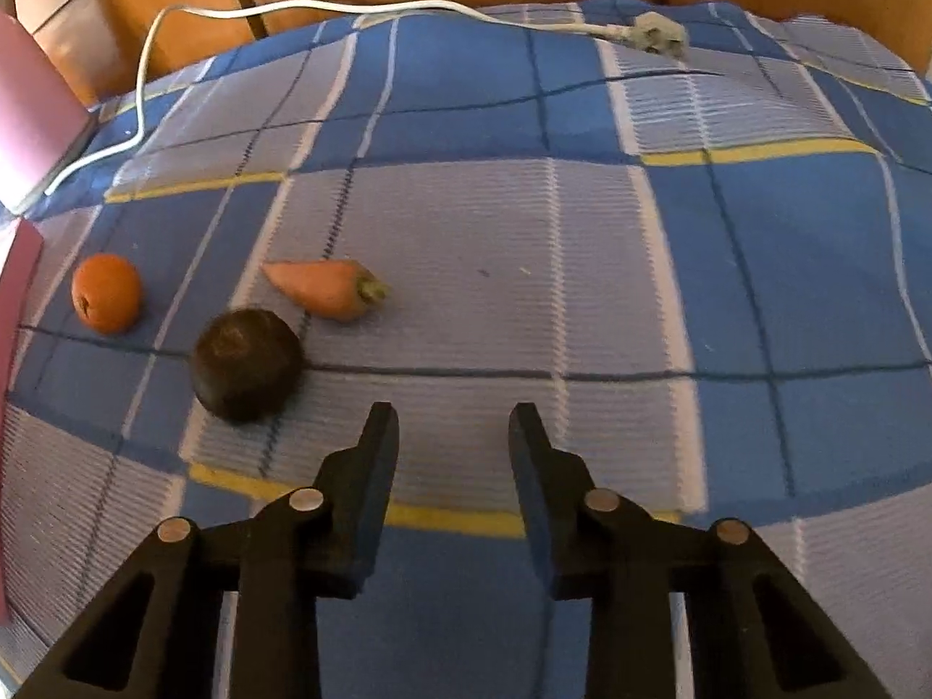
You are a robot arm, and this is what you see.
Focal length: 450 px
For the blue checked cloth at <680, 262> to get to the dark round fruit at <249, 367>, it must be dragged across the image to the left.
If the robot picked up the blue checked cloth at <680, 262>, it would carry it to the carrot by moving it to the left in the frame.
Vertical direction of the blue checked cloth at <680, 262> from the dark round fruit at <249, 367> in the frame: up
